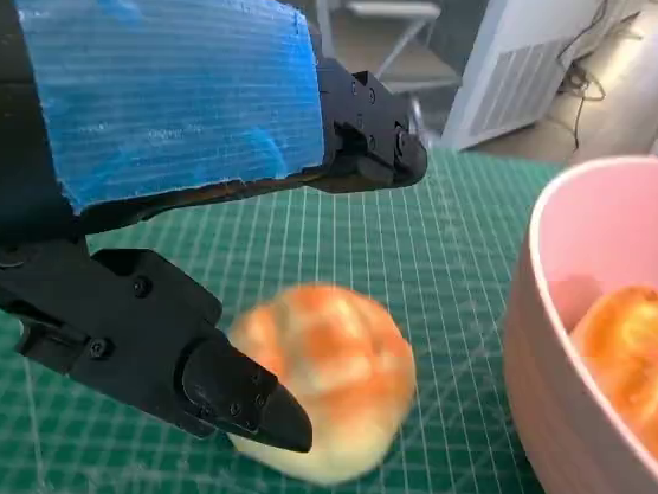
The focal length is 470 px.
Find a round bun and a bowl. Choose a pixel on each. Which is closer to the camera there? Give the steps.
Round bun: at (335, 348), depth ≈ 16.8 cm
Bowl: at (619, 222), depth ≈ 21.2 cm
Depths: 16.8 < 21.2
Answer: round bun
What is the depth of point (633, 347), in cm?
17.1
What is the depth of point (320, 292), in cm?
18.9
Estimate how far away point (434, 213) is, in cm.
31.7
